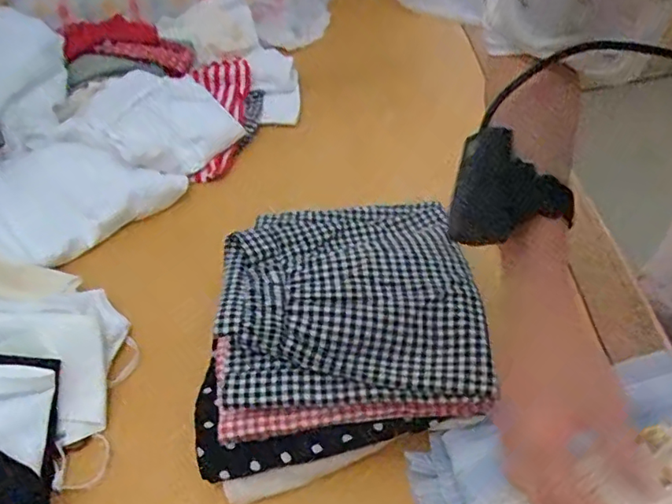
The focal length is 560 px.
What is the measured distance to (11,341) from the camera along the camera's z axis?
1.704 feet

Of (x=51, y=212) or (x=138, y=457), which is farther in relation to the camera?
(x=51, y=212)

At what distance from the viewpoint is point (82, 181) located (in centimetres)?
71.5

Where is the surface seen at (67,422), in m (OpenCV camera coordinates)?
(-0.247, 0.157, 0.514)

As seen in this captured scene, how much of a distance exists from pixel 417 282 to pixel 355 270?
0.06 m

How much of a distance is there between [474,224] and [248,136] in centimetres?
57.0

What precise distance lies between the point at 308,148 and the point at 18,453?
0.66m

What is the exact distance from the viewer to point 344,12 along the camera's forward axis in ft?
3.80

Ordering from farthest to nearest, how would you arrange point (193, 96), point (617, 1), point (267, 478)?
point (193, 96), point (267, 478), point (617, 1)

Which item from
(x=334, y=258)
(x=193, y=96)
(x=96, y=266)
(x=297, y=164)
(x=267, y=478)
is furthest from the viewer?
(x=297, y=164)

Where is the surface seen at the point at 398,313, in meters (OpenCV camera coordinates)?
(0.052, 0.050, 0.460)

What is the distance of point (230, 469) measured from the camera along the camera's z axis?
45.8 centimetres

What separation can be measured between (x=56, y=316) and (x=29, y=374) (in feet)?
0.20

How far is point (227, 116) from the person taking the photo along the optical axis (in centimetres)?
92.3

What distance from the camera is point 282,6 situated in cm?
110.4

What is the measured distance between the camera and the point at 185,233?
0.80m

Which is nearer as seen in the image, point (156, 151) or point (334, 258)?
point (334, 258)

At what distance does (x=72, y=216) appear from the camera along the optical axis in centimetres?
77.2

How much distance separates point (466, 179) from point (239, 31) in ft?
2.85

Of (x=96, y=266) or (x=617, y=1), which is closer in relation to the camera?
(x=617, y=1)

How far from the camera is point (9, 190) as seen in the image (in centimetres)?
68.1

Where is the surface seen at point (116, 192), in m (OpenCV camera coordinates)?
(-0.279, -0.075, 0.708)

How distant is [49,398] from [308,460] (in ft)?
0.79
